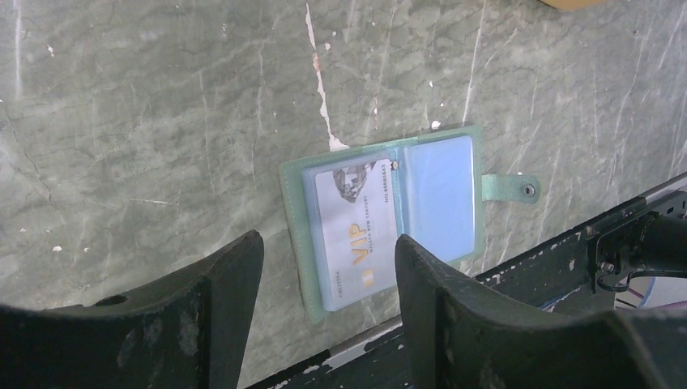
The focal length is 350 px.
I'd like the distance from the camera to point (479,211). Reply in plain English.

That's 28.0cm.

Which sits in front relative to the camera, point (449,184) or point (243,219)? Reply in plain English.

That's point (243,219).

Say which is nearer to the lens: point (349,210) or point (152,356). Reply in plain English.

Point (152,356) is closer to the camera.

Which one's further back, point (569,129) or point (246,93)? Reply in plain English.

My answer is point (569,129).

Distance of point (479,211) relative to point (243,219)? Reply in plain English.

Straight line: 18.4cm.

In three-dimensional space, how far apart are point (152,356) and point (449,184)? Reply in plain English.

That's roughly 22.4cm.

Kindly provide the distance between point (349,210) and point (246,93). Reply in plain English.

Estimated: 9.0cm.

